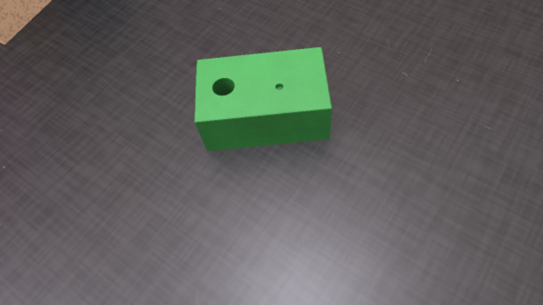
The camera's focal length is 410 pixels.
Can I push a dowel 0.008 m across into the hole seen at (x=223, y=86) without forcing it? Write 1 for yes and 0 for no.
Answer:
1
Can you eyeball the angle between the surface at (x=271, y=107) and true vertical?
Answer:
about 90°
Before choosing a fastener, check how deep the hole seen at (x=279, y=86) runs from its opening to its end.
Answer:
about 0.003 m
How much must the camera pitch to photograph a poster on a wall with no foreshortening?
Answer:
about 59°
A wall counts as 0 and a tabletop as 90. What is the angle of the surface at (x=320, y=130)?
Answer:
about 0°
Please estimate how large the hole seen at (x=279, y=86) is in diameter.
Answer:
about 0.005 m
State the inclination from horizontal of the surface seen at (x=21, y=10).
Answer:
about 90°
